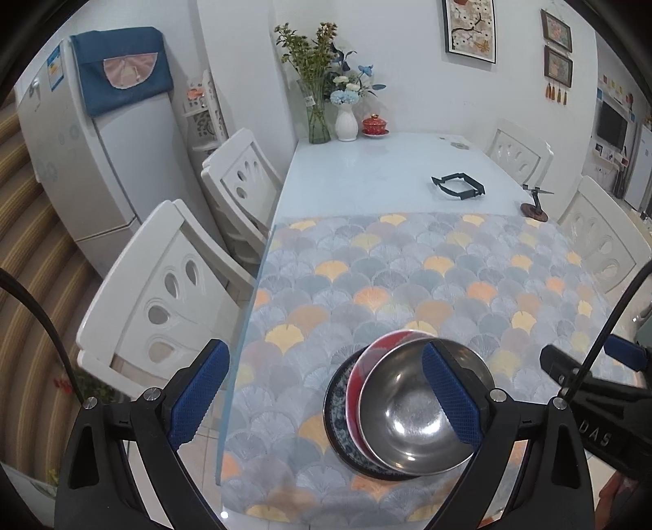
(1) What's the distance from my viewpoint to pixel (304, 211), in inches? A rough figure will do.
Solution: 23
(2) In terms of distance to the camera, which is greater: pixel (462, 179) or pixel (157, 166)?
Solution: pixel (157, 166)
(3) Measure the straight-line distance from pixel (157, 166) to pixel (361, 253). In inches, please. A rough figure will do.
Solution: 36
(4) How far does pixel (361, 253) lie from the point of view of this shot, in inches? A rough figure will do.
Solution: 17
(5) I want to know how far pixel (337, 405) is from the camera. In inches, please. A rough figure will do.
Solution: 10
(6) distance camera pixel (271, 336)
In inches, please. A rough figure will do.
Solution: 14
